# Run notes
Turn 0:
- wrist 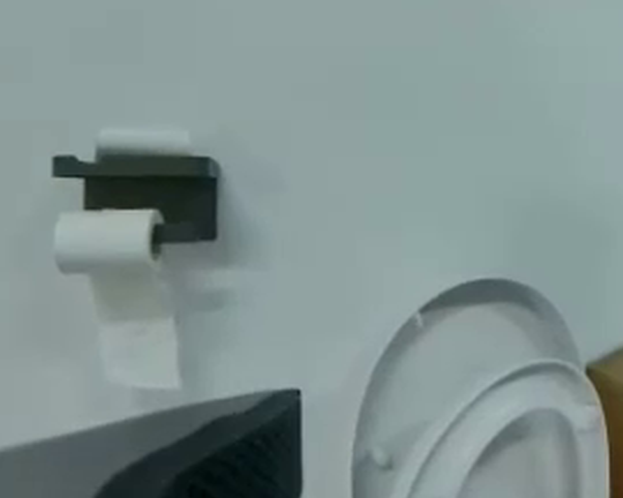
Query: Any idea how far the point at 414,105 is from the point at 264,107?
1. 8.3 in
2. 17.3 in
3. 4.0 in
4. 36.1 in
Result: 1. 8.3 in
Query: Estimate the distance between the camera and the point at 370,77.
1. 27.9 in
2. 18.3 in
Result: 2. 18.3 in
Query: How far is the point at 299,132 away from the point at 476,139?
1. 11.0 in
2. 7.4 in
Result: 1. 11.0 in
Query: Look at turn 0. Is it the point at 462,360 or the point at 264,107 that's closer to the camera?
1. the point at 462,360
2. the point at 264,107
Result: 1. the point at 462,360
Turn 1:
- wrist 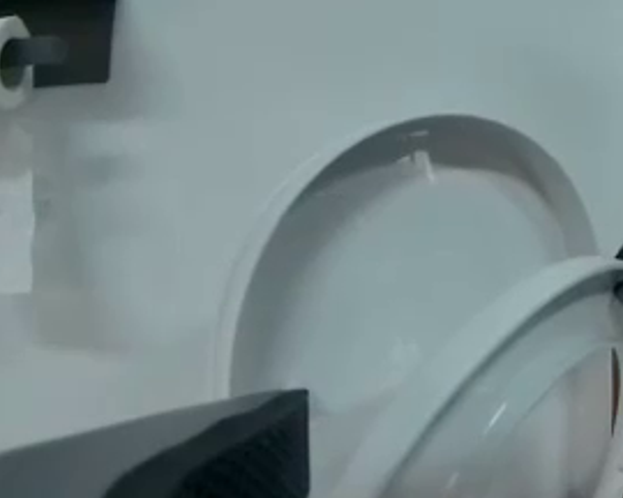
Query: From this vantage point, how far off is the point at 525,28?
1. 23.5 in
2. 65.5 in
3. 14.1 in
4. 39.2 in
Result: 3. 14.1 in
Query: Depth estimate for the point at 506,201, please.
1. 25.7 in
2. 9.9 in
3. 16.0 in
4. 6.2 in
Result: 2. 9.9 in
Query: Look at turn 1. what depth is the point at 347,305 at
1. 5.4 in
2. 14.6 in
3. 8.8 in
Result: 3. 8.8 in
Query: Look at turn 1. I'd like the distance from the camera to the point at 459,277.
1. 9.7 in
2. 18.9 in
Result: 1. 9.7 in
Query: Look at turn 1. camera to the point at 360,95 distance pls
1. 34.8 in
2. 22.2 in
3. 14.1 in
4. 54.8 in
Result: 3. 14.1 in
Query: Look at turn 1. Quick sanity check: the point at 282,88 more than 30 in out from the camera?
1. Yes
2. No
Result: 2. No
